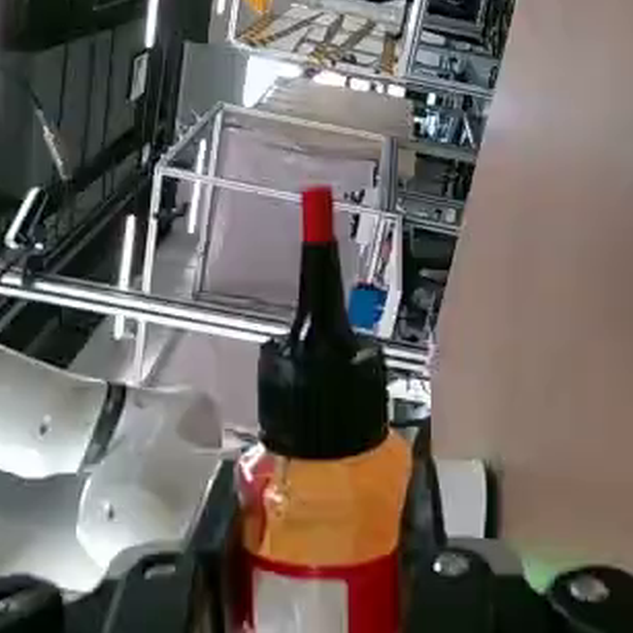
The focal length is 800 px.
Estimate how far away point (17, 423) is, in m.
0.750
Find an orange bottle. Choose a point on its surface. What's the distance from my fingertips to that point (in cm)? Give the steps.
Where the fingertips would meet: at (332, 491), depth ≈ 15.6 cm
Orange bottle: at (324, 481), depth ≈ 12.6 cm
Ahead = object depth − fingertip depth = 12.6 − 15.6 = -3.0 cm
Right of the fingertips ≈ 0.0 cm
Down from the fingertips ≈ -1.2 cm
Distance = √(ahead² + right² + down²) = √((-3.0)² + 0.0² + (-1.2)²) = 3.2 cm
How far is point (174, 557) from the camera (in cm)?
11.3
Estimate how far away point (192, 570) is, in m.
0.110
